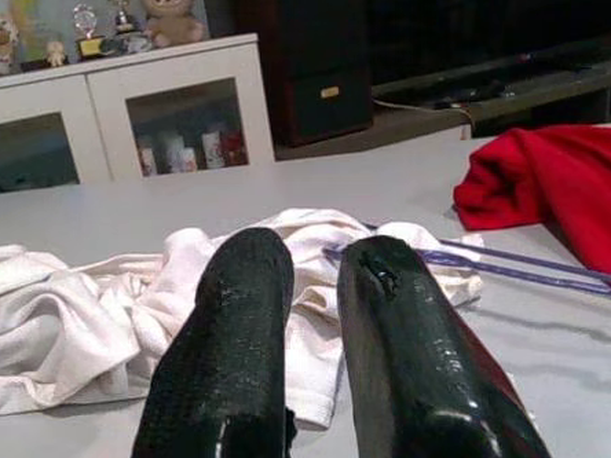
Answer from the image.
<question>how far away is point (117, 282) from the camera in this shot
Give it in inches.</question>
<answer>~16.1 in</answer>
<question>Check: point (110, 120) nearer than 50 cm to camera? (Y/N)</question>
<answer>N</answer>
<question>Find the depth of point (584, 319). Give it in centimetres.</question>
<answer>~36.5 cm</answer>
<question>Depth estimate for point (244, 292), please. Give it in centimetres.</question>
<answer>~7.5 cm</answer>
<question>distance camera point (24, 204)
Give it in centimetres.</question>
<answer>~84.9 cm</answer>
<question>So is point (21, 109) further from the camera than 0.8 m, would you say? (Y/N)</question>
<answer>Y</answer>
